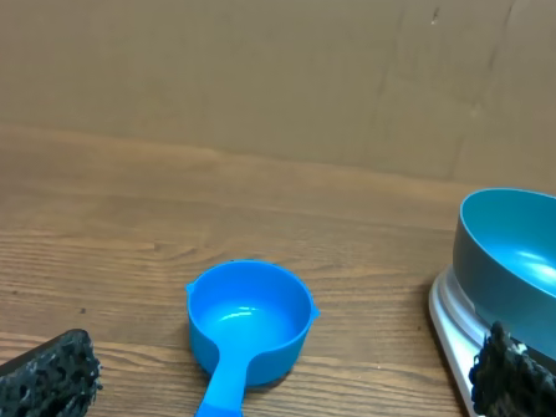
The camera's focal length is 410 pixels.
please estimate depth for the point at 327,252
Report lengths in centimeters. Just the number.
42.4
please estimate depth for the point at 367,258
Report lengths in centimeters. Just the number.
42.1
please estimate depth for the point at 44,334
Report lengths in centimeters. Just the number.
29.3
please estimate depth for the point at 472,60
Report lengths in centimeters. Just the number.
55.2
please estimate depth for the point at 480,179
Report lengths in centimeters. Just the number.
64.3
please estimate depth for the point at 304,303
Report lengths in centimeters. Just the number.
29.3
